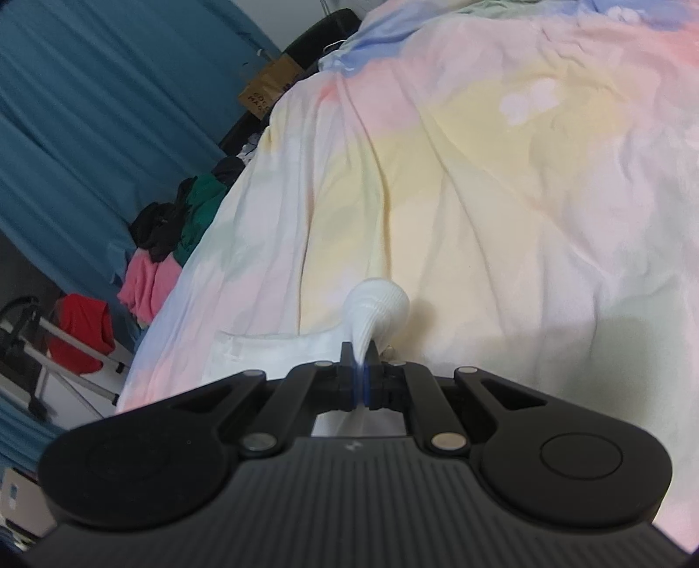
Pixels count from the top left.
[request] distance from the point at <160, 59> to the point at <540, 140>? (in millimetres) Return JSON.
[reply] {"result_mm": 1823}
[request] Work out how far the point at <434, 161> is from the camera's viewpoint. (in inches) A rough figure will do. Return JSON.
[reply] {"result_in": 11}
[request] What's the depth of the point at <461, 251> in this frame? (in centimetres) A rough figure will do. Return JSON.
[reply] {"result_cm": 22}
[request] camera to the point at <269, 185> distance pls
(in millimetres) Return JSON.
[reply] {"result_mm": 471}
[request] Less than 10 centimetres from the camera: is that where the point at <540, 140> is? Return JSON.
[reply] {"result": false}
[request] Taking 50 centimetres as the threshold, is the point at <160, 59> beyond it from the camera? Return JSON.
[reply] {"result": true}
